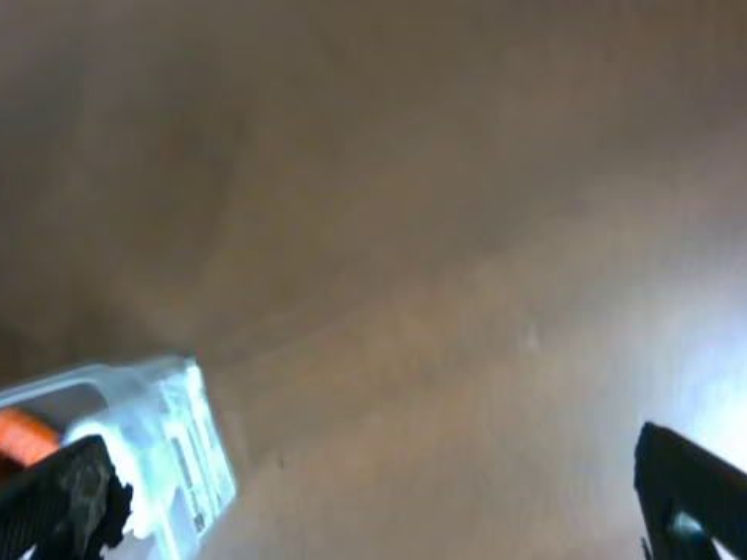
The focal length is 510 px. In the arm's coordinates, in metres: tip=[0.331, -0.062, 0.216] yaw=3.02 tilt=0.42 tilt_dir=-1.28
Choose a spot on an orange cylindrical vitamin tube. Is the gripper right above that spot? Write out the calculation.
Orange cylindrical vitamin tube: pixel (17, 434)
Spot straight below the gripper: (419, 319)
Offset right in the image: about -0.273 m
Offset up in the image: about -0.085 m
Image right, in the arm's axes = (cos(yaw), sin(yaw)) = (cos(3.02), sin(3.02)) = (-0.993, 0.121)
Image up, in the arm's axes = (-sin(yaw), cos(yaw)) = (-0.121, -0.993)
Move = offset right * image right + offset up * image up = -0.273 * (-0.993, 0.121) + (-0.085) * (-0.121, -0.993) = (0.281, 0.051) m
Target = tip + move = (0.331, -0.062) + (0.281, 0.051) = (0.612, -0.011) m
Length of the move = sqrt(0.281^2 + 0.051^2) = 0.286 m
Lined up (within 0.02 m)? 0.286 >= 0.02, so no
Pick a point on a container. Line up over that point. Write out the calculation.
Container: pixel (137, 402)
Spot straight below the gripper: (419, 319)
Offset right in the image: about -0.145 m
Offset up in the image: about -0.039 m
Image right, in the arm's axes = (cos(yaw), sin(yaw)) = (cos(3.02), sin(3.02)) = (-0.993, 0.121)
Image up, in the arm's axes = (-sin(yaw), cos(yaw)) = (-0.121, -0.993)
Move = offset right * image right + offset up * image up = -0.145 * (-0.993, 0.121) + (-0.039) * (-0.121, -0.993) = (0.149, 0.021) m
Target = tip + move = (0.331, -0.062) + (0.149, 0.021) = (0.480, -0.041) m
Length of the move = sqrt(0.149^2 + 0.021^2) = 0.150 m
Lined up already (within 0.02 m)? 0.150 >= 0.02, so no
